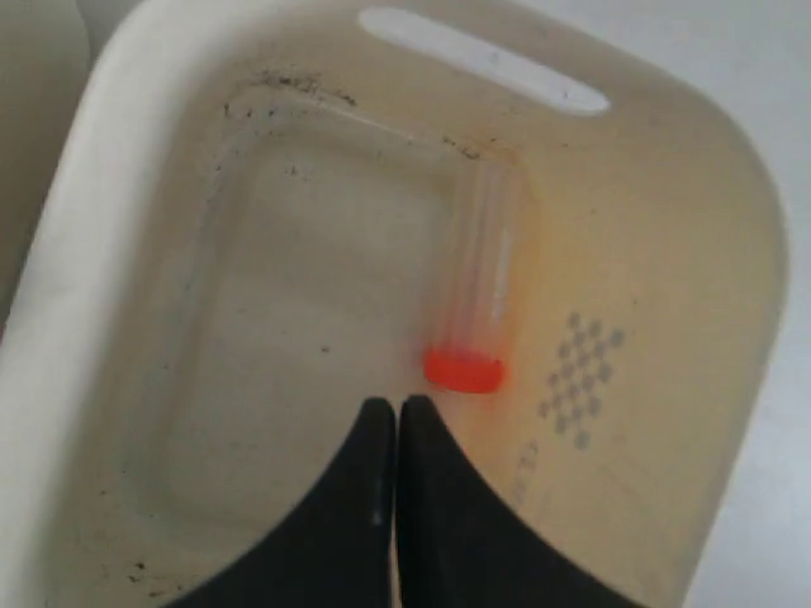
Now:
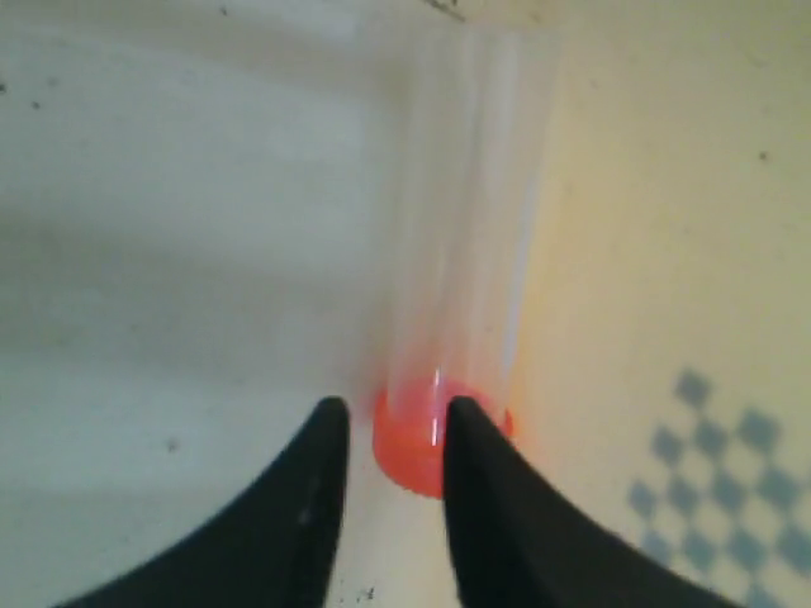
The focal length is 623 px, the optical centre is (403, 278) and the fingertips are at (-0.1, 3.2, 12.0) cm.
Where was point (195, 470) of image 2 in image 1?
[334, 366]
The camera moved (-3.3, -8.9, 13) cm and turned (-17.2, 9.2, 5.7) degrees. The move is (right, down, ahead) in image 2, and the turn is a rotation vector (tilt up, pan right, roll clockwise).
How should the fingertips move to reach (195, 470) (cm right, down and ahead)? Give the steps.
Same point in image 1: (334, 366)
Lens distortion: small
With the camera's turn undone = (334, 366) rotated by (17.2, -9.2, -5.7) degrees = (229, 189)
Shift in y = 189 − 470 = -281 px
Pixels from centre = 189 − 278 = -89 px
Depth = (focal length × move down − pixels from centre × move ahead) ÷ shift = (623 × (-8.9) − (-89) × 13) ÷ (-281) = (-5544.7 − (-1157)) ÷ (-281) = -4387.7 ÷ (-281) = 15.6 cm
Right of the camera = (x − centre x) × depth ÷ focal length = (195 − 403) × 15.6 ÷ 623 = -5.2 cm
Down from the camera = (y − centre y) × depth ÷ focal length = (470 − 278) × 15.6 ÷ 623 = 4.8 cm
From the fingertips = (right, down, depth) − fingertips = (-5.2, 4.8, 15.6) − (-0.1, 3.2, 12.0) = (-5.1, 1.6, 3.6) cm
Would the fingertips close on that exact spot? no
